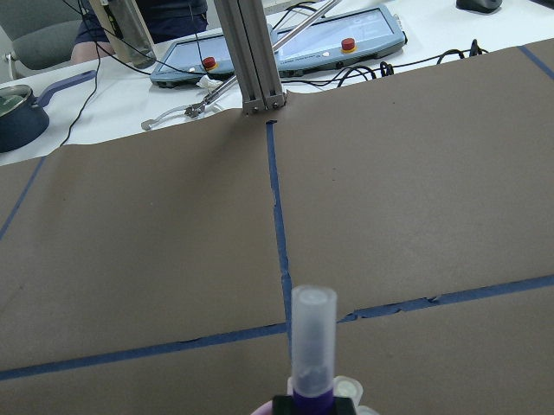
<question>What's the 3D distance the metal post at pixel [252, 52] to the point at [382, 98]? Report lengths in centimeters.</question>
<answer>Around 20.3 centimeters.</answer>
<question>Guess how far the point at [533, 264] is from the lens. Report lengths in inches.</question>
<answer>The camera is 14.3 inches from the point at [533, 264].</answer>
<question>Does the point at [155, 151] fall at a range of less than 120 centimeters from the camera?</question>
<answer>yes</answer>
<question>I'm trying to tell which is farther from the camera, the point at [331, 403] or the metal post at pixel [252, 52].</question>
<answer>the metal post at pixel [252, 52]</answer>
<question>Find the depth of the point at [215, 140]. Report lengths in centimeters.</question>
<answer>Roughly 61.8 centimeters.</answer>
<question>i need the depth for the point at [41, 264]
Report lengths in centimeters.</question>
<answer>About 50.6 centimeters.</answer>
